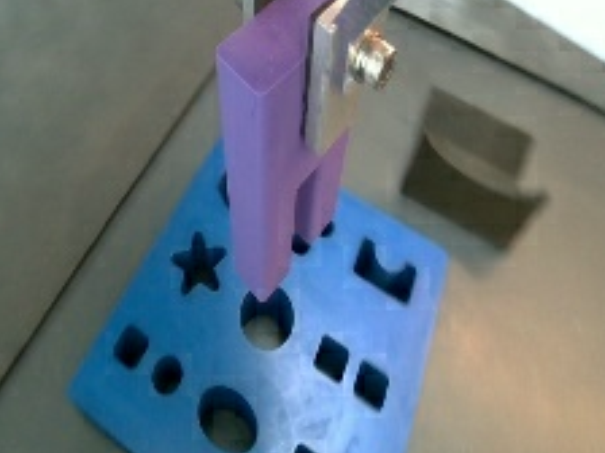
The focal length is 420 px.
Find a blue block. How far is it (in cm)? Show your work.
Pixel: (330, 408)
Edges: (138, 271), (409, 433)
Apparent size = √((409 − 138)² + (433 − 271)²) = 316 px
True size ≈ 22.7 cm
Distance from the camera = focal length × true size / apparent size = 420 × 22.7 / 316 = 30.2 cm
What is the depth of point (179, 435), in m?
0.29
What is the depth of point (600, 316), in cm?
40.9
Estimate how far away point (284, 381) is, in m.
0.31
